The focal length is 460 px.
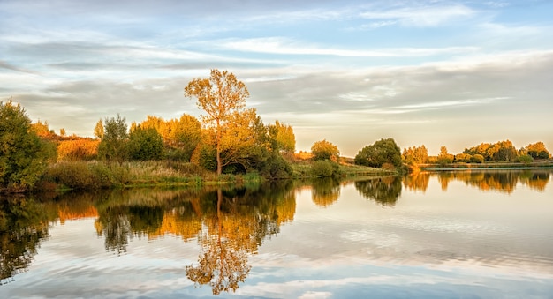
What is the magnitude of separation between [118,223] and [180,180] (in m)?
22.5

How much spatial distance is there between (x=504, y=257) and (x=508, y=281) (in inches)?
88.2

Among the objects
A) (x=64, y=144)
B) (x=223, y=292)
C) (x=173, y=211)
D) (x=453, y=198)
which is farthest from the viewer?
(x=64, y=144)

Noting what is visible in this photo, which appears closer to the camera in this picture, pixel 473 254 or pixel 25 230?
pixel 473 254

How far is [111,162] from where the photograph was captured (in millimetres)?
38219

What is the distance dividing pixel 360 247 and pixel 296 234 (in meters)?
2.68

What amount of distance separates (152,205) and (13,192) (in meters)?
12.9

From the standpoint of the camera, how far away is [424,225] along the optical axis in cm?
1569

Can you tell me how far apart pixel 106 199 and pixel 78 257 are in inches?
617

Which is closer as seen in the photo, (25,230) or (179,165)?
(25,230)

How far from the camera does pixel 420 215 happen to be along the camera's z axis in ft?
60.1

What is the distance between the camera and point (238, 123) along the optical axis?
42469 mm

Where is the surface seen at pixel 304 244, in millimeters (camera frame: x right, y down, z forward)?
(750, 2571, 12359)

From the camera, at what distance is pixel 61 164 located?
112 feet

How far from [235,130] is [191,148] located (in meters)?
7.14

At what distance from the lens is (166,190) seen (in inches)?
1315

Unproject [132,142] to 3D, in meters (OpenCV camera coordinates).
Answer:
(-13.87, -0.68, 44.03)

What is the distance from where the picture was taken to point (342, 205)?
2283 centimetres

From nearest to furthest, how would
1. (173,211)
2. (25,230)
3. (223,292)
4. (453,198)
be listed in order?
(223,292) < (25,230) < (173,211) < (453,198)

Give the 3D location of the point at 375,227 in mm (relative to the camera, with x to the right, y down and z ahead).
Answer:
(3298, 2580, 15219)

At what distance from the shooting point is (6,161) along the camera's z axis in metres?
28.4

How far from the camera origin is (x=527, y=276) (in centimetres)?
888

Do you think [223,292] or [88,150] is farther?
[88,150]
